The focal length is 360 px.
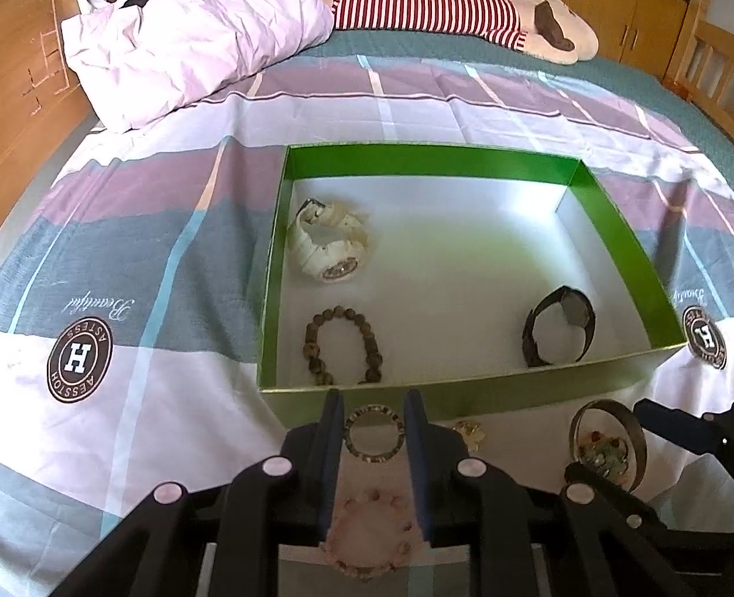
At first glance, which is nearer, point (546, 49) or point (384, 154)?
point (384, 154)

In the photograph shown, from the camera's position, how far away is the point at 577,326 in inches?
10.38

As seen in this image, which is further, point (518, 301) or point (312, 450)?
point (518, 301)

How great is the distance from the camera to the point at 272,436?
211mm

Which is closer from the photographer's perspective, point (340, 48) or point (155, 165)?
point (155, 165)

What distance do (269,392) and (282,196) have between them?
14.3 centimetres

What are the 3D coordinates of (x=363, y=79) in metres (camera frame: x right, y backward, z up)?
(-0.006, -0.523, 0.366)

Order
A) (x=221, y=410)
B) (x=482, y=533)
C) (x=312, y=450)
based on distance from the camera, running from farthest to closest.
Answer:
(x=221, y=410), (x=312, y=450), (x=482, y=533)

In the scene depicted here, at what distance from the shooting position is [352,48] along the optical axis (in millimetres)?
643

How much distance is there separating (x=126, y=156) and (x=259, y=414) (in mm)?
428

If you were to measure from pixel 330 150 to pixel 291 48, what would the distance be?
48.9 centimetres

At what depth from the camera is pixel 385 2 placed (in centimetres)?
70.2

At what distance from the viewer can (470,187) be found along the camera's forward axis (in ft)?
1.030

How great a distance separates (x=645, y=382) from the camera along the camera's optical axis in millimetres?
231

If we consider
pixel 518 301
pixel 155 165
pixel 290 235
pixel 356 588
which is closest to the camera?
pixel 356 588

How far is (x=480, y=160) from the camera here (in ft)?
0.947

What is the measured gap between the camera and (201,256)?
294 mm

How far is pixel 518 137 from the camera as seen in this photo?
0.434 m

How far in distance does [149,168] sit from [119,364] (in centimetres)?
27.5

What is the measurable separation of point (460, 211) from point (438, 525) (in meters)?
0.309

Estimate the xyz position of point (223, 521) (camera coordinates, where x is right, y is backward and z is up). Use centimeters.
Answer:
(-2.8, -5.6, -4.3)

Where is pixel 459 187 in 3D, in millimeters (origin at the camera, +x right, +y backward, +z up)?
(85, -314, 102)

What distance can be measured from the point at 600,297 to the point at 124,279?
435mm
